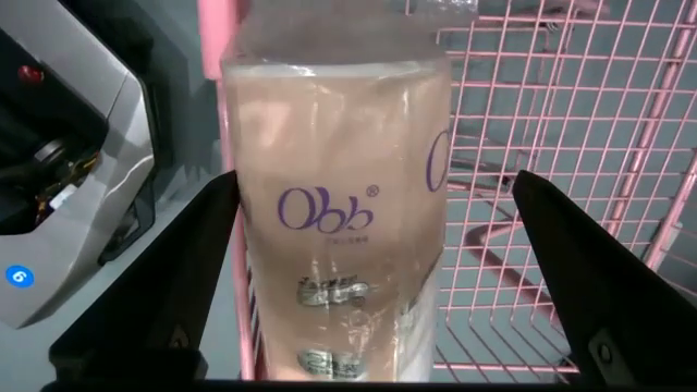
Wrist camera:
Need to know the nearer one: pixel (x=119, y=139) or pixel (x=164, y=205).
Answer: Pixel (x=119, y=139)
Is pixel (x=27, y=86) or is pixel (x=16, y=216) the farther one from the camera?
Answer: Pixel (x=16, y=216)
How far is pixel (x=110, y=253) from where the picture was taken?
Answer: 72.9cm
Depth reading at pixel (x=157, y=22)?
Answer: 73.2cm
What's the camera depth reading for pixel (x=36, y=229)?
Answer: 67.3cm
